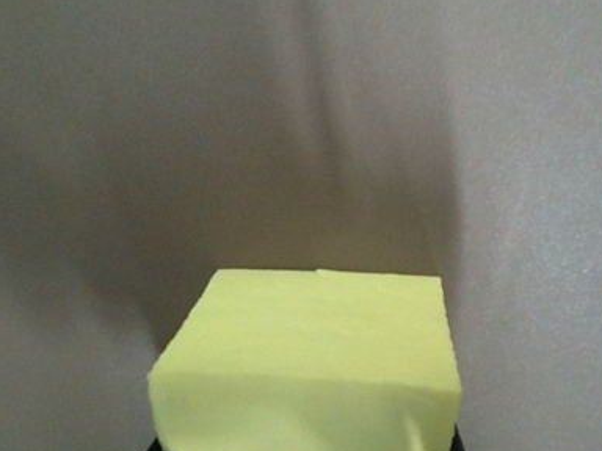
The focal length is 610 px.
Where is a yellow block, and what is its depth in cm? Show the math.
Position in the image: (304, 387)
Edges: (159, 432), (452, 432)
Span in pixels = 452 - 159 = 293 px
True span ≈ 5.9 cm
Depth = focal length × true span / span in pixels = 610 × 5.9 / 293 = 12.3 cm
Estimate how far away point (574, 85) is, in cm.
15.4
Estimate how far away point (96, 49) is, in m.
0.16
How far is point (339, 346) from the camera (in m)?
0.13
